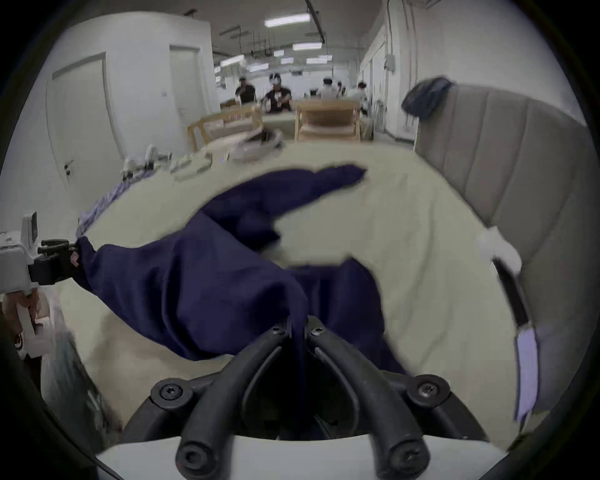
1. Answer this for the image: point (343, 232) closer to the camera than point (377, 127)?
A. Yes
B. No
A
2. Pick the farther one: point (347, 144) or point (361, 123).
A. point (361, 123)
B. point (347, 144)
A
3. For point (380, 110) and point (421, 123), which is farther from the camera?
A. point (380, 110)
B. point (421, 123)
A
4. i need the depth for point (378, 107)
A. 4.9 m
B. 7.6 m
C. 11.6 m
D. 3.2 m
D
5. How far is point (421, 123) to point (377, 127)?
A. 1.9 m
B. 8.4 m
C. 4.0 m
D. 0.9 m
C
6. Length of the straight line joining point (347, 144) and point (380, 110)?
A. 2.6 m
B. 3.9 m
B
